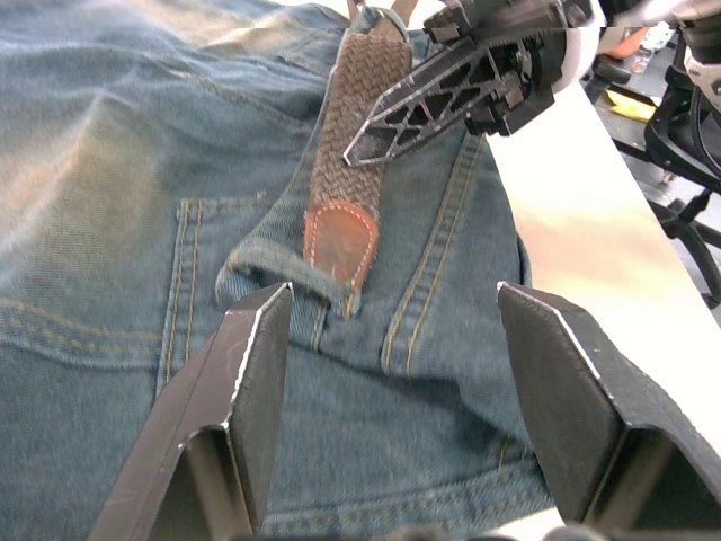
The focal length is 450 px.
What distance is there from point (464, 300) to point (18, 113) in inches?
8.99

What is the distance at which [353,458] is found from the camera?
0.132 meters

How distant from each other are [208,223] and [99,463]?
102 millimetres

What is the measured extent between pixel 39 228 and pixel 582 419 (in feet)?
0.601

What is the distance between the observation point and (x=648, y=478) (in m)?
0.061

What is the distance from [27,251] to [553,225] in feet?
0.811

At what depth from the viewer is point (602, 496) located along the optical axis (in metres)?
0.066

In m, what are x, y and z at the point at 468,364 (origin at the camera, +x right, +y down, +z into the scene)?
(0.038, 0.034, 0.154)

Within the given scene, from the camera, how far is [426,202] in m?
0.209

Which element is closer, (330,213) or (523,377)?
(523,377)

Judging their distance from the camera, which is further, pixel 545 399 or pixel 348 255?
pixel 348 255

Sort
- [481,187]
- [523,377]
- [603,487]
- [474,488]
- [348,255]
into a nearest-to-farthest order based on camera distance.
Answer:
1. [603,487]
2. [523,377]
3. [474,488]
4. [348,255]
5. [481,187]

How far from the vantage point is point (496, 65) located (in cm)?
18.8

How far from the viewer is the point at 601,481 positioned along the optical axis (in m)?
0.065

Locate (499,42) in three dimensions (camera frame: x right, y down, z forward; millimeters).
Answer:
(58, -92, 180)

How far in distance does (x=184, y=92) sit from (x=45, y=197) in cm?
10.6

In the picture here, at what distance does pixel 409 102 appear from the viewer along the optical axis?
7.22 inches

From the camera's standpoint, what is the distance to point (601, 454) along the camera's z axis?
0.064 meters

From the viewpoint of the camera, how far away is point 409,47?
0.750ft

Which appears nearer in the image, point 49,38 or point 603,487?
point 603,487

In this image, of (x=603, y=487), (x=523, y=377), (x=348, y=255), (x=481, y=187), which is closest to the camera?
(x=603, y=487)

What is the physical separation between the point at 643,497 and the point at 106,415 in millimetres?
134

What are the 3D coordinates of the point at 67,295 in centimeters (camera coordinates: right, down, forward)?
(-9.9, 0.9, 15.0)
